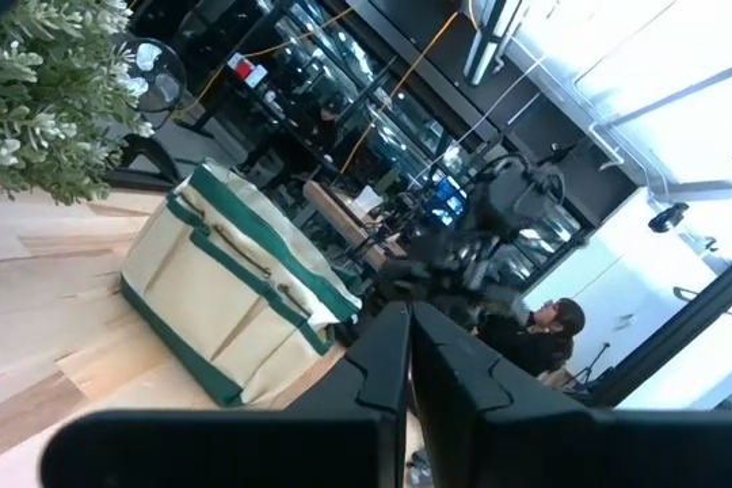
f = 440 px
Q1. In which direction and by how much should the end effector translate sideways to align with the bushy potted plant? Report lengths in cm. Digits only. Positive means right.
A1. -18.4

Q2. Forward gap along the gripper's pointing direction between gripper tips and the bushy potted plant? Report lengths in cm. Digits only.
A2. 13.9

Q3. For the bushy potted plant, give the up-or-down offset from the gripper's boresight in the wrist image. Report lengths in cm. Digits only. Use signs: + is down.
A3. -5.4

